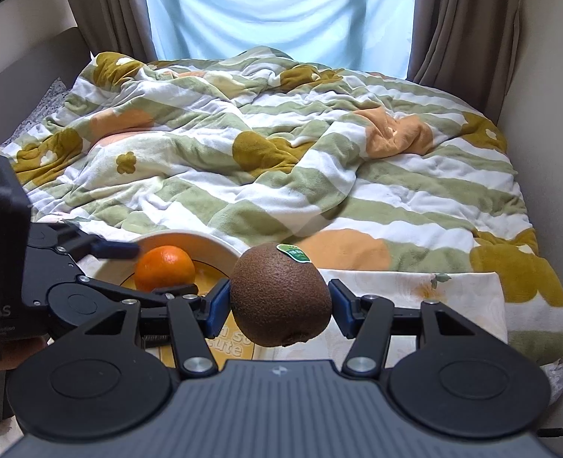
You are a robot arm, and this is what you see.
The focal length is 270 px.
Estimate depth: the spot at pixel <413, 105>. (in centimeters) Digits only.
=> 75.6
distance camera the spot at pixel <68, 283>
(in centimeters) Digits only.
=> 12.2
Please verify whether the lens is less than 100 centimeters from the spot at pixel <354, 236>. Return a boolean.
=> true
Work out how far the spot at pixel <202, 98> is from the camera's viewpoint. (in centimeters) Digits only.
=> 73.5
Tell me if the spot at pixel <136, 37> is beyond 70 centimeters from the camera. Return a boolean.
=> true
